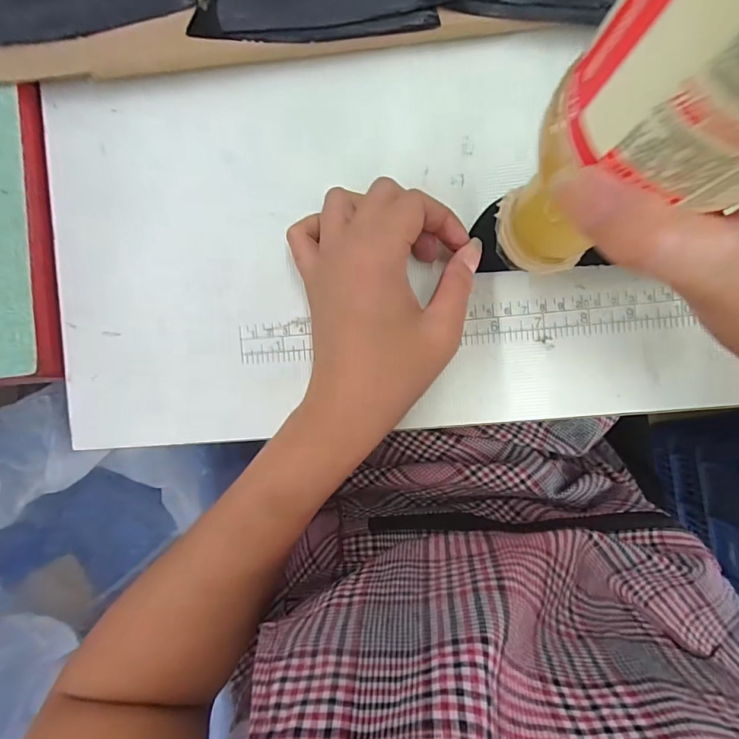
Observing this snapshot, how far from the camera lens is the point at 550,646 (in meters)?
0.212

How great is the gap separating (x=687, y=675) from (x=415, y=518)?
16.9 centimetres

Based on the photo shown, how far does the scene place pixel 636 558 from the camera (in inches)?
10.49

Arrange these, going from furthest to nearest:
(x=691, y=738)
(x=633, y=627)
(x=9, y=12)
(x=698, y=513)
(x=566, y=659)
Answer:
(x=698, y=513), (x=9, y=12), (x=633, y=627), (x=566, y=659), (x=691, y=738)

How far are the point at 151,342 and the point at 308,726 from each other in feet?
0.718

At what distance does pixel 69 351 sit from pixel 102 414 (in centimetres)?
4.6

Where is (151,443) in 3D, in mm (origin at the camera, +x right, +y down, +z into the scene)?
(-133, 46, 271)

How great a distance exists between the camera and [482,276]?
249 millimetres

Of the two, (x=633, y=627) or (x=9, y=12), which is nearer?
(x=633, y=627)

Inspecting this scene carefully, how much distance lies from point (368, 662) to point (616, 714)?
109 millimetres

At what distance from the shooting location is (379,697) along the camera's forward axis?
6.70 inches

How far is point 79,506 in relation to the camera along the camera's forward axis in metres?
0.758

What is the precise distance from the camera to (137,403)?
26.9 centimetres

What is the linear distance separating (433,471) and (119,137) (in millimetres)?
294

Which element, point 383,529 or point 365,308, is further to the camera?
point 383,529

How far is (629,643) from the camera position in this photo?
21.8 cm

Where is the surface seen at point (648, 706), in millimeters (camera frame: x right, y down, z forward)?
(121, 146, 179)

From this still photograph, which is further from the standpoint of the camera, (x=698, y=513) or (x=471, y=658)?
(x=698, y=513)

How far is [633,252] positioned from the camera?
0.121 meters

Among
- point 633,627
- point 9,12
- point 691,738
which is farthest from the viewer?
point 9,12

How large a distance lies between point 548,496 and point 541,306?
0.139 metres

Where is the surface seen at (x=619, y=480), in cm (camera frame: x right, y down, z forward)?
(21.7, 9.6, 36.5)

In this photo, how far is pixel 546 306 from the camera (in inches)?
9.66
